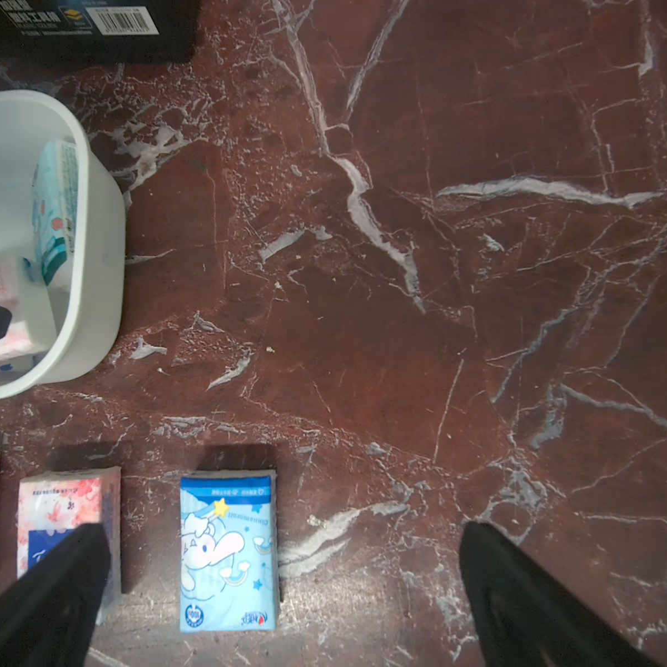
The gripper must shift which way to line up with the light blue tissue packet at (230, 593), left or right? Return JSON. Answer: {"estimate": "left"}
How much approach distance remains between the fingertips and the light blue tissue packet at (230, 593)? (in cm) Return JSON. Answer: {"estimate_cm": 5.8}
